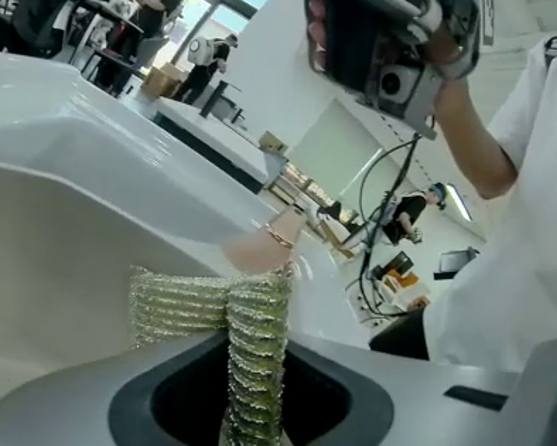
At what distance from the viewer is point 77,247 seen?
76 millimetres

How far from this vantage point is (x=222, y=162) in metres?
0.593

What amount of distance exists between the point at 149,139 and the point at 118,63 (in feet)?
6.022

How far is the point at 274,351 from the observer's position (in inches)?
3.29

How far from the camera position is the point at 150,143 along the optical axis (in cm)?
19.0

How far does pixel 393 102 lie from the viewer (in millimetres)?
168

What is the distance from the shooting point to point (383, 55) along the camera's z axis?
0.152 m

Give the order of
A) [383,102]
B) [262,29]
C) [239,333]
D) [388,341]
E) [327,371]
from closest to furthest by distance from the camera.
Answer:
[327,371], [239,333], [383,102], [388,341], [262,29]

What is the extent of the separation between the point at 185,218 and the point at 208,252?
0.090 metres

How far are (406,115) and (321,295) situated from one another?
18.7cm

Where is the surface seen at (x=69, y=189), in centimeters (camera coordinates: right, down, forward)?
(-10.1, -1.8, 7.4)

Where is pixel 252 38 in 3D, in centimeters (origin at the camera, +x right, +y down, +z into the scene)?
(-38.3, -341.2, 322.0)

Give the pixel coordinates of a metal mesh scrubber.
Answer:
(252, 387)

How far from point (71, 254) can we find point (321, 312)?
0.652 ft

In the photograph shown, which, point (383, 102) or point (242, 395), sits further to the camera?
point (383, 102)

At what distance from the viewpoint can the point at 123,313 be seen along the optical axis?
9.6cm

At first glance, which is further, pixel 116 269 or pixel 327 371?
pixel 116 269

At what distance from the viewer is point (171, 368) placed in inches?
2.51
